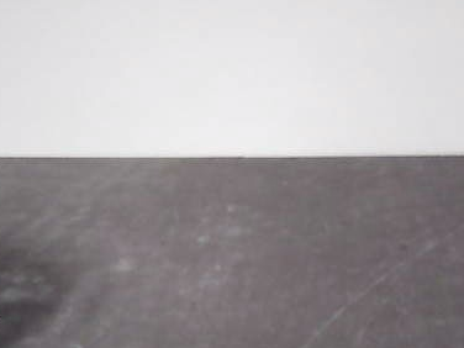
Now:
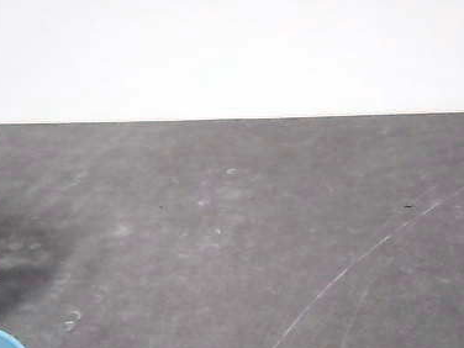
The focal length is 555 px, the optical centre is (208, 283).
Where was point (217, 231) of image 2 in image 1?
[217, 268]
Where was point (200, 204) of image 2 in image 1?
[201, 240]
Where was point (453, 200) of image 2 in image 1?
[447, 242]
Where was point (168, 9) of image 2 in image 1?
[172, 52]
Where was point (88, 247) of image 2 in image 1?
[90, 282]
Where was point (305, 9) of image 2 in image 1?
[304, 54]
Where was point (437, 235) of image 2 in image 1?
[431, 276]
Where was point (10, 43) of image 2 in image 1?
[19, 81]
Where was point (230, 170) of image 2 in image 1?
[230, 208]
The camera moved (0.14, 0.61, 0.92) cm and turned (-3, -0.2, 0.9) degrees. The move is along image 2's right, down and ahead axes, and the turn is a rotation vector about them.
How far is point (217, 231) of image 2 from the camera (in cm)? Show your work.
In image 1: (217, 268)
Lens distortion: small
With the camera's turn undone = (217, 268) rotated by (3, 0.2, -0.9) degrees = (219, 239)
Shift in y = 239 - 231 = 8 px, too small to triangulate
Estimated depth ≈ 48.5 cm
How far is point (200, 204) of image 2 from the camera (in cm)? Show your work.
In image 1: (201, 240)
Lens distortion: small
With the camera's turn undone = (201, 240) rotated by (3, 0.2, -0.9) degrees = (202, 211)
Shift in y = 211 - 204 = 7 px, too small to triangulate
Estimated depth ≈ 53.4 cm
